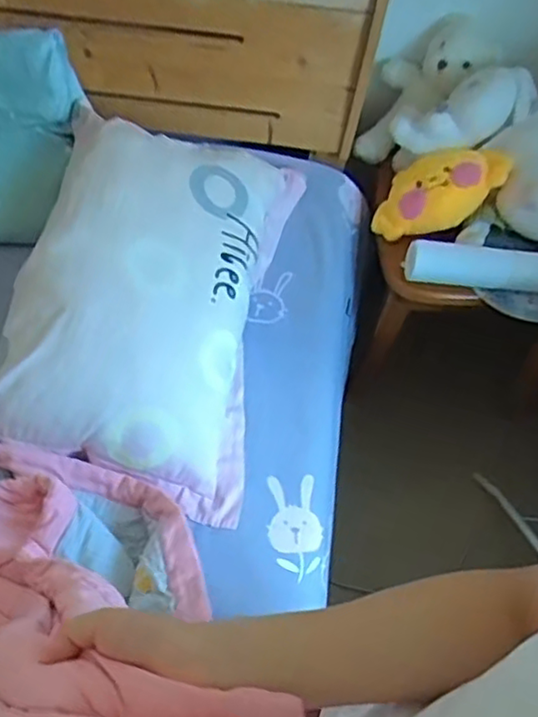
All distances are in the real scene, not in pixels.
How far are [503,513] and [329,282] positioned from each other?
665mm

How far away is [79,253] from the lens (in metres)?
0.98

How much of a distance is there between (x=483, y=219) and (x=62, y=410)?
0.81 m

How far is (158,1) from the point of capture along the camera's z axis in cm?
112.8

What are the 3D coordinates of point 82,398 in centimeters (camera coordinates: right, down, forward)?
(-27.0, 5.9, 92.6)

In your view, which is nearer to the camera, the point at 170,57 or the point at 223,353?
the point at 223,353

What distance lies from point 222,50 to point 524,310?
685mm

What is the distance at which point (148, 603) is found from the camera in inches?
29.61

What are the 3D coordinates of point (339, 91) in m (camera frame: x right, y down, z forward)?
(0.113, -0.443, 1.239)

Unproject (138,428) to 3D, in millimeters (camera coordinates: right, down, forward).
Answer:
(-190, 103, 932)

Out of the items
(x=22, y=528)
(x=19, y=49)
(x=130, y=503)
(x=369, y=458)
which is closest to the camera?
(x=22, y=528)

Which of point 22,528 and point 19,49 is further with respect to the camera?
point 19,49

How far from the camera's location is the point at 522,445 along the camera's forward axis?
1421 millimetres

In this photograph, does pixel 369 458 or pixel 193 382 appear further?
pixel 369 458

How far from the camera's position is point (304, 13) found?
1135 mm

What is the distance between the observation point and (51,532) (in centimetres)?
81.3

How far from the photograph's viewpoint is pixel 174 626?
13.11 inches

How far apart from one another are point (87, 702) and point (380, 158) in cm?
124.6

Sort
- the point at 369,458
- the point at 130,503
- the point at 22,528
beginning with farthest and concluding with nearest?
the point at 369,458
the point at 130,503
the point at 22,528

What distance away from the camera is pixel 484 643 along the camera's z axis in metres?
0.36

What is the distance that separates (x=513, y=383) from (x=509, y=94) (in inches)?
19.84

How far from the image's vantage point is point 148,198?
1.03 meters

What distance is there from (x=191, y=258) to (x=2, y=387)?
1.111ft
